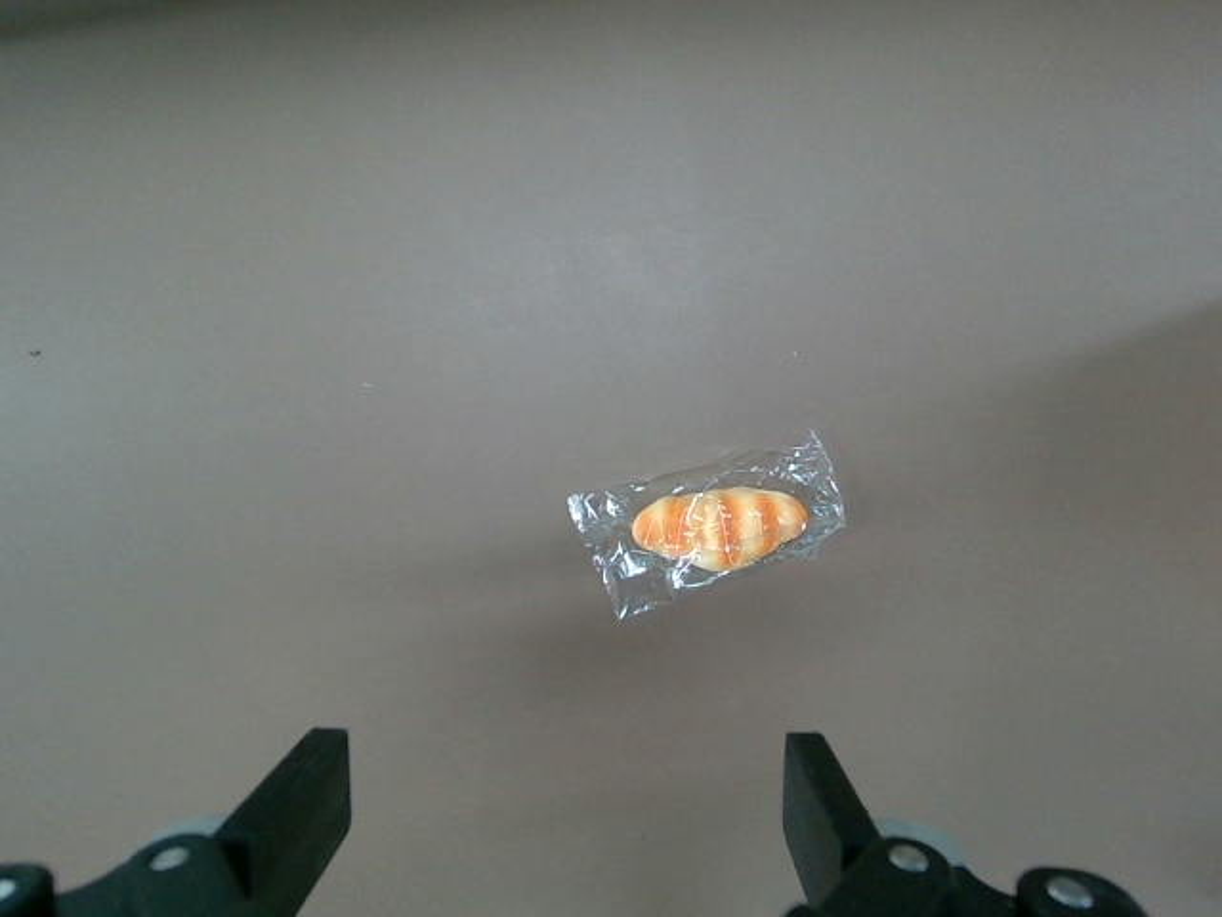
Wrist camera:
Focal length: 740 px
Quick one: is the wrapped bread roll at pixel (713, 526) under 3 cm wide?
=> no
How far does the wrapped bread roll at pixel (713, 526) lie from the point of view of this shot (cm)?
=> ~57.2 cm
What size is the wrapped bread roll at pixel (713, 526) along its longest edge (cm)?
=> ~13.6 cm
